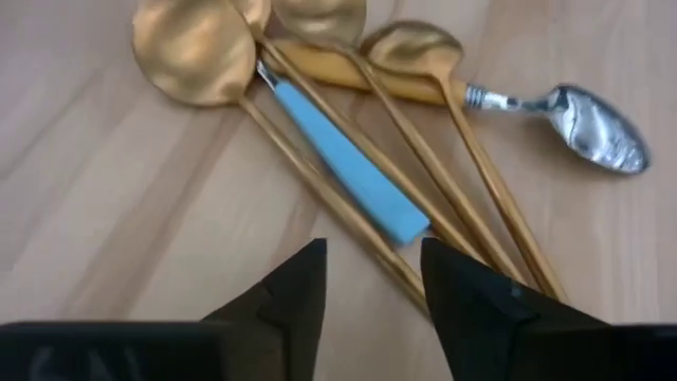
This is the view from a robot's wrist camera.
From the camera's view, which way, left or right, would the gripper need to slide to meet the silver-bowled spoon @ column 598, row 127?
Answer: right
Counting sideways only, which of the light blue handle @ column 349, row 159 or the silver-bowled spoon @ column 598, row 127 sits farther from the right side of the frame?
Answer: the light blue handle
